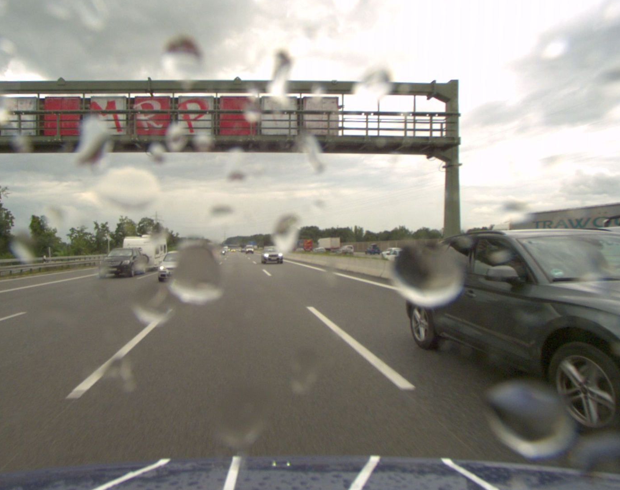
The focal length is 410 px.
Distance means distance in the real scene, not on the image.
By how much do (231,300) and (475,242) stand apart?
64405 mm

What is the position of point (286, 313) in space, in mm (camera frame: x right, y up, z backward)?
(-665, -1681, -10009)

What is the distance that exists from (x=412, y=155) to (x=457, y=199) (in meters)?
2.57

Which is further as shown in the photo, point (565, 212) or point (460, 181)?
point (565, 212)

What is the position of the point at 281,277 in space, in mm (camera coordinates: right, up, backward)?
(-1701, -1718, -21216)

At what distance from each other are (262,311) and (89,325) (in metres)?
4.17

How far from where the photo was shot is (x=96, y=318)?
29.8 ft

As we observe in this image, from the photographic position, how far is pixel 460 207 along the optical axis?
18276mm

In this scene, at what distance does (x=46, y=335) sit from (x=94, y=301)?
5339 millimetres

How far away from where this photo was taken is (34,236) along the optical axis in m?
56.8

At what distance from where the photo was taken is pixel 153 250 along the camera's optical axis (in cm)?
2768

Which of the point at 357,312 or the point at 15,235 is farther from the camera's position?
the point at 15,235

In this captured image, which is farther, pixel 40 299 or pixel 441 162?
pixel 441 162

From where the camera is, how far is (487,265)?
290 inches

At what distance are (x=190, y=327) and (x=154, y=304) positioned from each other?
3928 mm

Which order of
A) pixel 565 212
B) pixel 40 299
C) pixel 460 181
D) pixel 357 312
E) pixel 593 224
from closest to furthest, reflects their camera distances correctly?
pixel 357 312, pixel 40 299, pixel 460 181, pixel 593 224, pixel 565 212

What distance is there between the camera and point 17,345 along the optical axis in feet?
21.2

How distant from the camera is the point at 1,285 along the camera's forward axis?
18225mm

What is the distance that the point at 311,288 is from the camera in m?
15.8

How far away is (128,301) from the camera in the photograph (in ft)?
39.9

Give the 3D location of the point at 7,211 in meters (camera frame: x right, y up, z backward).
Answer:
(-38.30, 4.29, -45.68)

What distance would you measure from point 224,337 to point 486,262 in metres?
4.72

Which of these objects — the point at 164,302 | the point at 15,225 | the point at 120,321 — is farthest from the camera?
the point at 15,225
